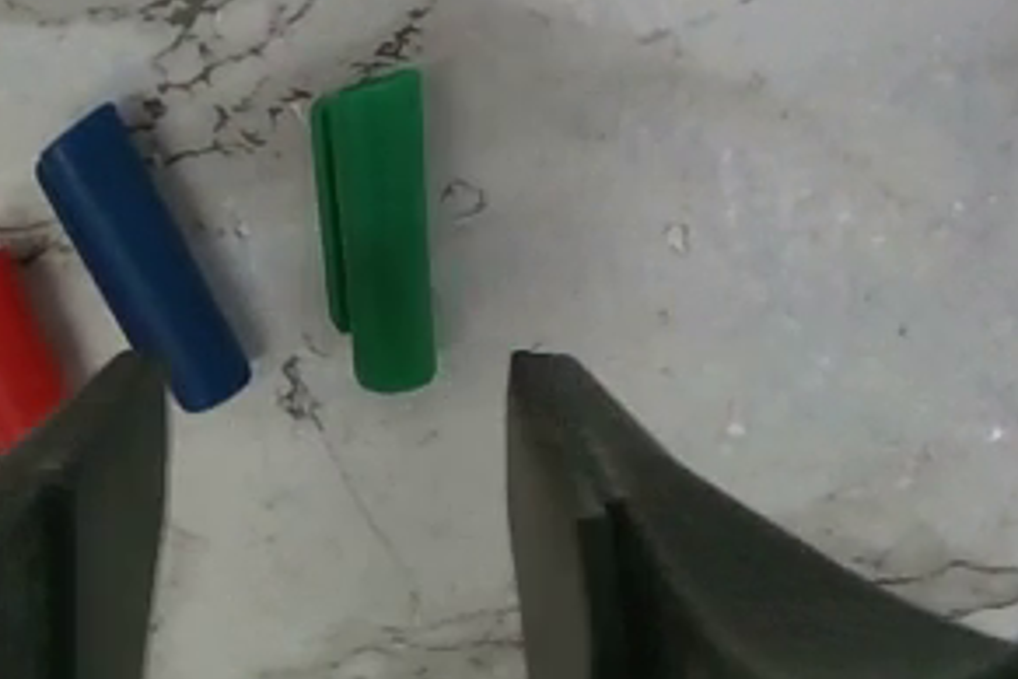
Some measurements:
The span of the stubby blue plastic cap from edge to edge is 13 millimetres.
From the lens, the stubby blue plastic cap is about 173 millimetres away.
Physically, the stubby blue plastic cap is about 40 millimetres in length.
